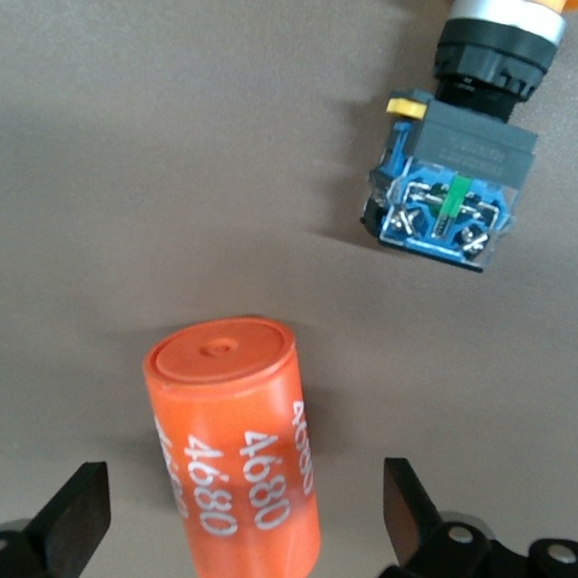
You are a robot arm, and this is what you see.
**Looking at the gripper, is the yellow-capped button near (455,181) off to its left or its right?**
Going by the photo, right.

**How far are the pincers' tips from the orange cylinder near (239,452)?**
40 mm.

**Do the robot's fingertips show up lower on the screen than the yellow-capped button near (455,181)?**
Yes.

